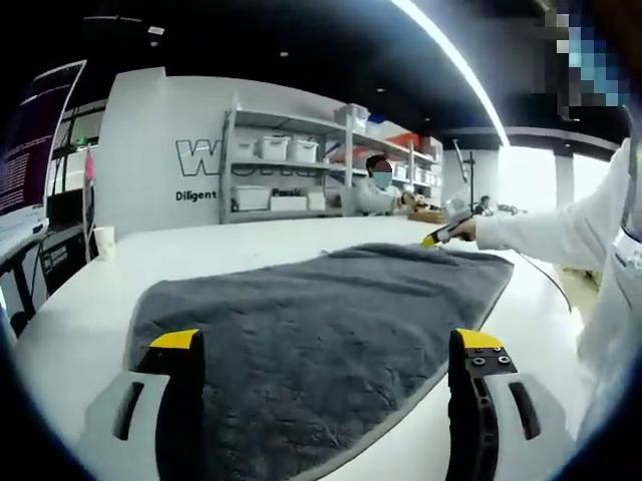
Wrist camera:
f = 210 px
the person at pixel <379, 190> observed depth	187.0 centimetres
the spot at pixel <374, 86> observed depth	267.3 centimetres
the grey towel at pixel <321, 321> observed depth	21.6 centimetres
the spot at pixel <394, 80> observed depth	246.7 centimetres
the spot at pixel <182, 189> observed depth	206.9 centimetres
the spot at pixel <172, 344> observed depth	7.8 centimetres
